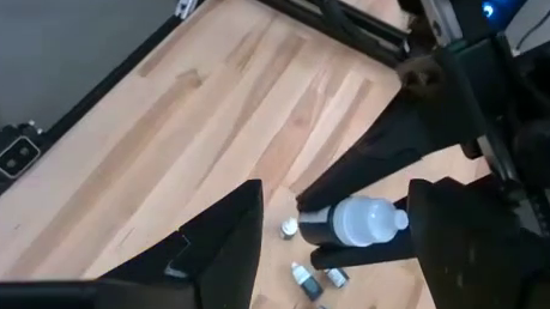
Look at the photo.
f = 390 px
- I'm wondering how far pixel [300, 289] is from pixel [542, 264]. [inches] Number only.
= 16.9
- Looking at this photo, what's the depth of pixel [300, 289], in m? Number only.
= 0.466
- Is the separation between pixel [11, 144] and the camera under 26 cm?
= nope
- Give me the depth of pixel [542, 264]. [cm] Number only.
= 6.1
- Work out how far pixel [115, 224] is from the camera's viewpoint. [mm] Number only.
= 480
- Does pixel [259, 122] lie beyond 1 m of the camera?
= nope
